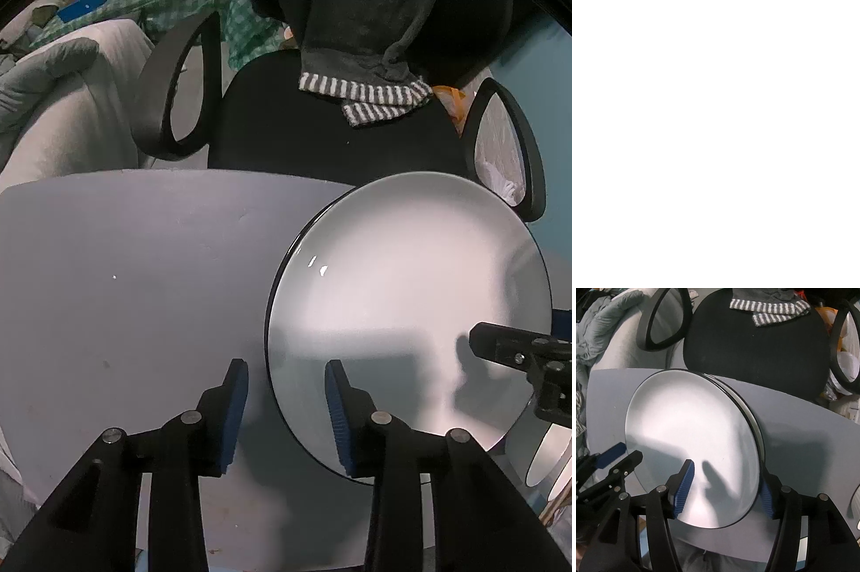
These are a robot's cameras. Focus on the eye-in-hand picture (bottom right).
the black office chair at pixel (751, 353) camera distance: 33cm.
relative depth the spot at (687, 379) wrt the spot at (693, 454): -4cm.
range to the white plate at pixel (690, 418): 14cm.
